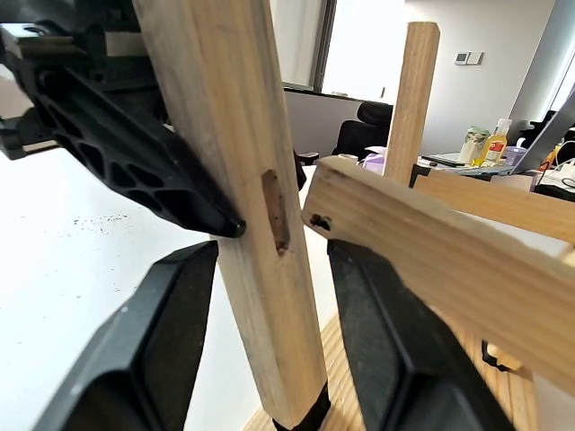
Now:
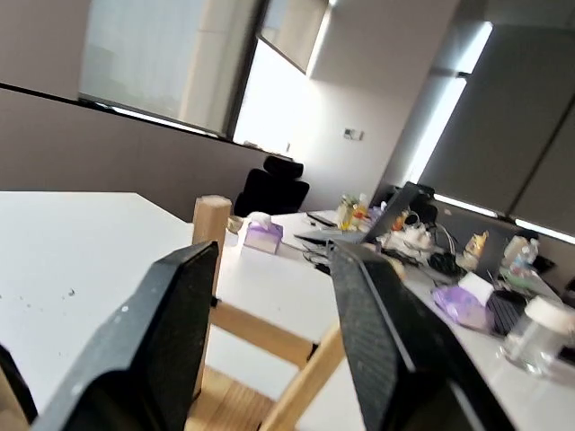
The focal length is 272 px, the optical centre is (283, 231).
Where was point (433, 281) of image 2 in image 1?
out of view
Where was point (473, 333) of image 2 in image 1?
out of view
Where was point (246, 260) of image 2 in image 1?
hidden
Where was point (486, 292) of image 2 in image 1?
out of view
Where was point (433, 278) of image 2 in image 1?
out of view
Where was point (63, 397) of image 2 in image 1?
on the gripper
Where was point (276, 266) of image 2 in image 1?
hidden
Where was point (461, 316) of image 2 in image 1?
out of view
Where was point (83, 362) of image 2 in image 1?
on the gripper
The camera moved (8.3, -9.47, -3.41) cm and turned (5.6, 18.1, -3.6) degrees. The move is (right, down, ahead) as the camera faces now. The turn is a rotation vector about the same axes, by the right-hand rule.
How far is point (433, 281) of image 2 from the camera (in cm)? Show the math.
Same point in image 1: out of view, so can't triangulate
Depth by eye: about 89.7 cm
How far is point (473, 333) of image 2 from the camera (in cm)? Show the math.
Same point in image 1: out of view, so can't triangulate
Depth by eye: about 64.2 cm
